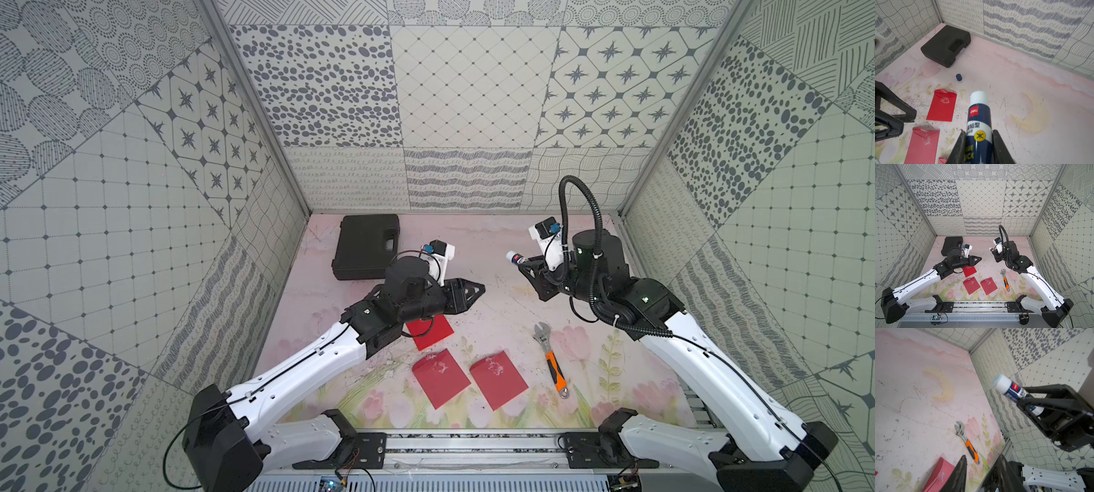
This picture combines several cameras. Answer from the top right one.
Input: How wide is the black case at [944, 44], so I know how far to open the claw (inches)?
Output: 9.2 inches
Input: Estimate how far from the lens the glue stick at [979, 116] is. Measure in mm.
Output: 95 millimetres
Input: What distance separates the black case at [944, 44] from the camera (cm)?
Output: 52.7 centimetres
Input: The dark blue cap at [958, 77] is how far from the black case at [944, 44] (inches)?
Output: 7.7 inches
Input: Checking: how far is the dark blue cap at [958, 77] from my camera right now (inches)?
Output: 18.4 inches
